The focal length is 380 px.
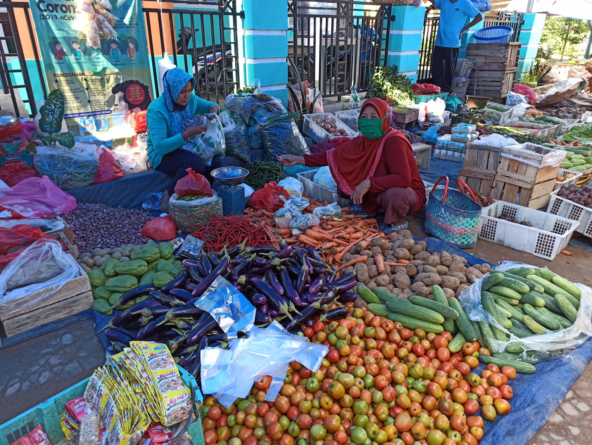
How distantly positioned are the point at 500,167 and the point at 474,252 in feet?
3.91

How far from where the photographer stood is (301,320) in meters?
2.59

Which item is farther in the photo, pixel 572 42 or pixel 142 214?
pixel 572 42

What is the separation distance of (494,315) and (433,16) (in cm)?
1076

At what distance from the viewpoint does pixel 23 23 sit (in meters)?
4.54

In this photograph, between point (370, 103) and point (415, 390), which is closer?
point (415, 390)

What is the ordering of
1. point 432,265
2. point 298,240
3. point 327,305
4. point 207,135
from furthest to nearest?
point 207,135, point 298,240, point 432,265, point 327,305

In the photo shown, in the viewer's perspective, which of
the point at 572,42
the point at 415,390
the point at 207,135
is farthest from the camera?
the point at 572,42

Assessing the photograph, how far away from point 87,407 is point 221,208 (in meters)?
2.61

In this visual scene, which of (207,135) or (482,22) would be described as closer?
(207,135)

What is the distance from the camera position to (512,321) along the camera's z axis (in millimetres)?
2688

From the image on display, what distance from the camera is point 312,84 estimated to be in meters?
8.36

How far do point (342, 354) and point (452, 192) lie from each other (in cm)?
267

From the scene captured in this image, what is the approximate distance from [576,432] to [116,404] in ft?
7.93

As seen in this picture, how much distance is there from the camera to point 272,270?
2.92m

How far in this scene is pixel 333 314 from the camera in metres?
2.68

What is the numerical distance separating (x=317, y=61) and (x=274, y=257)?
7.02 meters

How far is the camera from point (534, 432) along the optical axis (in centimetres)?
207

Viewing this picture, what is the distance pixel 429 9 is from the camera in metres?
10.4

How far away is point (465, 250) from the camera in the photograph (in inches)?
157

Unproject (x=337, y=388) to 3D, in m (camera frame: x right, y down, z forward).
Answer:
(0.23, 0.92, 2.13)

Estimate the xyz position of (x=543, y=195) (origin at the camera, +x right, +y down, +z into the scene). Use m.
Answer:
(2.87, -0.31, 4.46)

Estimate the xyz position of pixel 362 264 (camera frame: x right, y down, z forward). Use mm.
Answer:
(578, 360, 3320)
